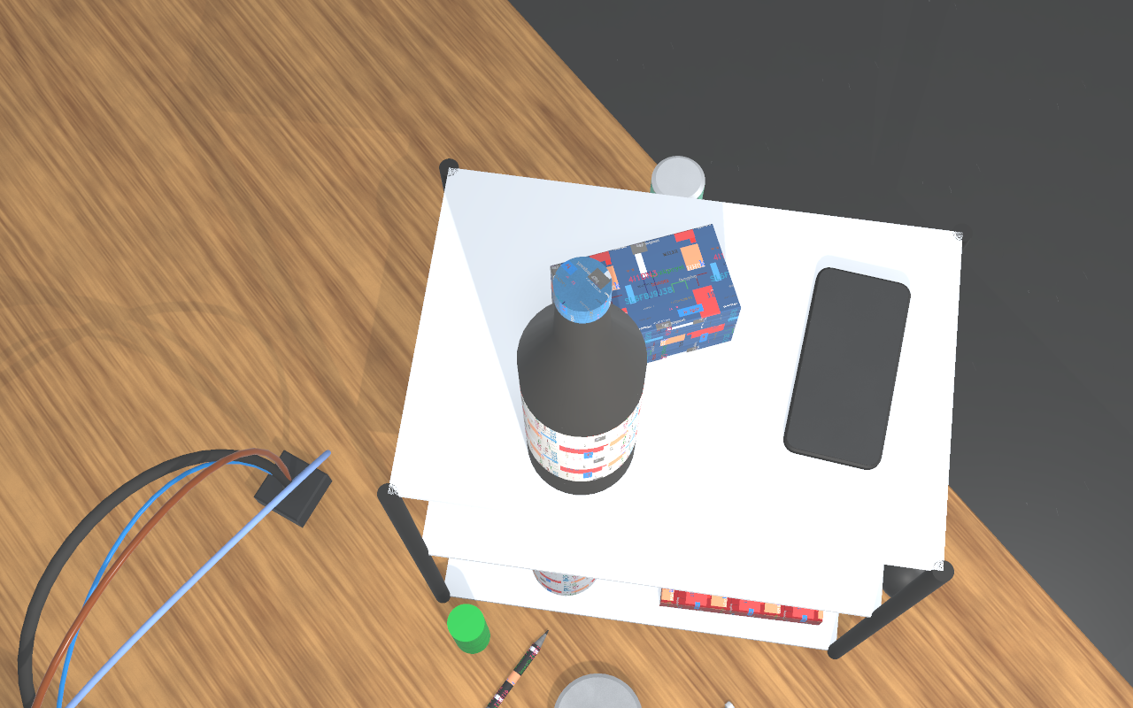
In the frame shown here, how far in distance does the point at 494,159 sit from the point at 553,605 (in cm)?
49.2

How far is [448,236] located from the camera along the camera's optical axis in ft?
3.464

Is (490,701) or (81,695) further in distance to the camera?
(490,701)

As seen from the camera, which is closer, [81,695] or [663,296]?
[663,296]

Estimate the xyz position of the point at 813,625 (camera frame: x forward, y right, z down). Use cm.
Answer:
(138.5, 24.0, 26.4)

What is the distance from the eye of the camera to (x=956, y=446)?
2.348m

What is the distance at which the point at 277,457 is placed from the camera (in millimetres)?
1333

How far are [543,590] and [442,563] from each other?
0.105 meters

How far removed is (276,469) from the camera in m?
1.358

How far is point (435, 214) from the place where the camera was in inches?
60.48

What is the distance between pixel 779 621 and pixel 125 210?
816 millimetres

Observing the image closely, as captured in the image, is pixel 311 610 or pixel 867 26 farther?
pixel 867 26

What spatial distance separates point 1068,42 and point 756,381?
185.4 cm

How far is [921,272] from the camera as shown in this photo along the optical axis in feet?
3.425

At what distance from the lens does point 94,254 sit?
152.4 centimetres

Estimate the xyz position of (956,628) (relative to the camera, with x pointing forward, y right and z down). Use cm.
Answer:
(138.8, 38.0, 26.8)

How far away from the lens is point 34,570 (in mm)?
1413
